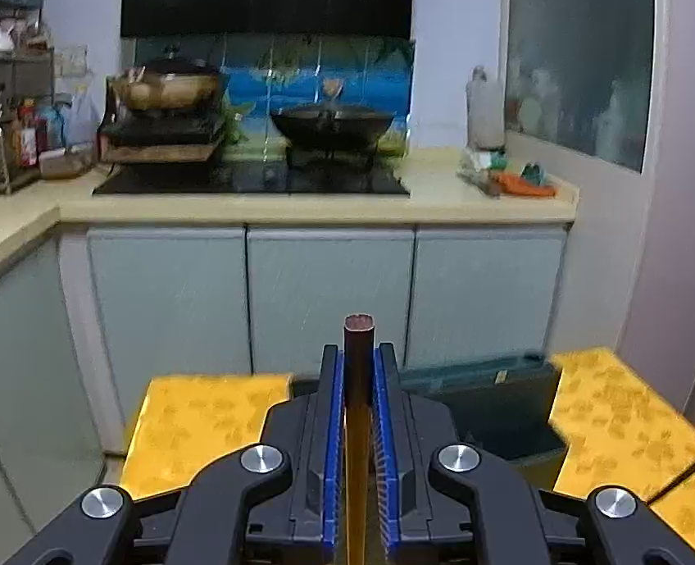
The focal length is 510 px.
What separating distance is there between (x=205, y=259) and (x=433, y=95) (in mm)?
911

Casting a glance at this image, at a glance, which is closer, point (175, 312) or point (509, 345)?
point (175, 312)

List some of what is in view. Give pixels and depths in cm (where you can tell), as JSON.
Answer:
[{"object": "dark green utensil holder", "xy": [483, 400], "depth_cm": 36.6}, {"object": "stove", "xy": [254, 179], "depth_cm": 120.3}, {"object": "dark brown chopstick", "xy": [354, 556]}, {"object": "yellow tablecloth", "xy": [205, 433], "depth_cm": 53.3}]

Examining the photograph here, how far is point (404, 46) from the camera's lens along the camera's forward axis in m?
1.441

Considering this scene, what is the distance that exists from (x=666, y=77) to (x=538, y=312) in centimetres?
65.9

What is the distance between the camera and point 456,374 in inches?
14.57

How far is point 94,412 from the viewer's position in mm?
1209

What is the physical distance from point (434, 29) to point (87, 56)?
1113mm

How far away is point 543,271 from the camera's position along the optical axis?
1.166m

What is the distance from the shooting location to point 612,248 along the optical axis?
963 millimetres

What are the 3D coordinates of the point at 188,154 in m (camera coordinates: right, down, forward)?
(-0.355, -0.279, 1.059)

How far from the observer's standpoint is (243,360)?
117.8 cm

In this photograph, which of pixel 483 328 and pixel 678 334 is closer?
pixel 678 334

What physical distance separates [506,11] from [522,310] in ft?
3.171

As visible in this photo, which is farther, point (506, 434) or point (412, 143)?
point (412, 143)

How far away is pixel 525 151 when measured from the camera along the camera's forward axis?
4.465 ft

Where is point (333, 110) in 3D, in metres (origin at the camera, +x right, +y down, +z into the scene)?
(-0.031, -0.394, 1.116)

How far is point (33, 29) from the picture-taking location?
3.711 ft
